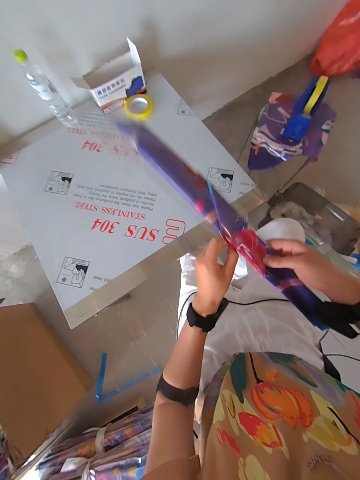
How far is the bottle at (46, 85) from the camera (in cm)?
59.9
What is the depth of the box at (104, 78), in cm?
68.0
